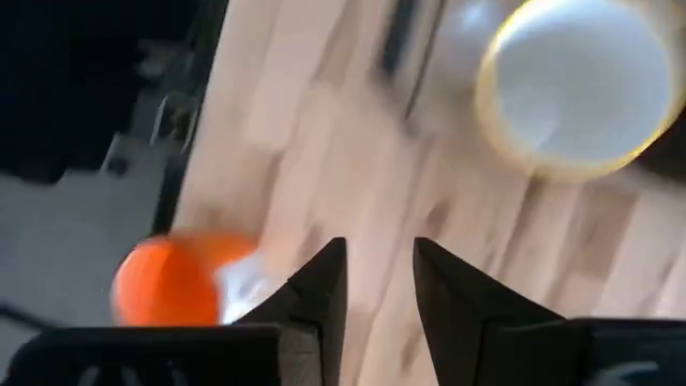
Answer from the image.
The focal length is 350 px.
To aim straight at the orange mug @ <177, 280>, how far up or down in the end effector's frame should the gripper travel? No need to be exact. down 10 cm
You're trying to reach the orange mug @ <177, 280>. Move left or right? left
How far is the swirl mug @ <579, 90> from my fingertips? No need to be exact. 13 cm
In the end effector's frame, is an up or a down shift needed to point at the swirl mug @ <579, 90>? up
